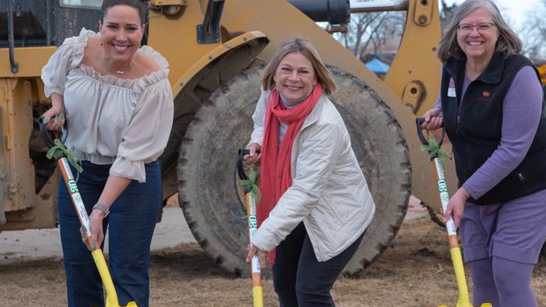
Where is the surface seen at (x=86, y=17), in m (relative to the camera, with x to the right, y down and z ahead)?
(-1.35, -0.99, 6.82)

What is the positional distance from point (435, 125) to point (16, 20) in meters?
3.80

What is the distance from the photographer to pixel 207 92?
7.21 meters

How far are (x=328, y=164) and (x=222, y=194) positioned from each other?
9.93ft

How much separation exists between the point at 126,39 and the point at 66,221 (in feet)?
2.66

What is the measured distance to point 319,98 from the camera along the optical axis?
393 centimetres

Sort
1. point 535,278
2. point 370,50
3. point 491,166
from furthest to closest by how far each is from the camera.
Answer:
point 370,50 > point 535,278 > point 491,166

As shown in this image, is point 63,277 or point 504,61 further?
point 63,277

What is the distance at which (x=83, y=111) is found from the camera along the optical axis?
382cm

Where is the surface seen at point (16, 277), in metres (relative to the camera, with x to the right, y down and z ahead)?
(-2.01, 0.97, 7.33)

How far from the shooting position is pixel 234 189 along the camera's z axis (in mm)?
6722

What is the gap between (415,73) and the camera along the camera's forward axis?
7.43m

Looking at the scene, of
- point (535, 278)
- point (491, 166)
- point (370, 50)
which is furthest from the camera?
point (370, 50)

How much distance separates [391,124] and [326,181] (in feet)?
9.61

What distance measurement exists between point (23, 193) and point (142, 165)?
3.08m

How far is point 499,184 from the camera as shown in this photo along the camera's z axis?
372 centimetres

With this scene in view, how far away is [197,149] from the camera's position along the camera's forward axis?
22.0 feet

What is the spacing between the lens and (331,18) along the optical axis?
25.8 ft

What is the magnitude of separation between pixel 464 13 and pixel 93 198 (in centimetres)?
172

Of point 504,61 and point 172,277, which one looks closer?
point 504,61

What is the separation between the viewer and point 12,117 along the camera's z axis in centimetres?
654

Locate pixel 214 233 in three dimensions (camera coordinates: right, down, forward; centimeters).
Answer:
(-42, 58, 674)

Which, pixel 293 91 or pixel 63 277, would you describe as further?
pixel 63 277
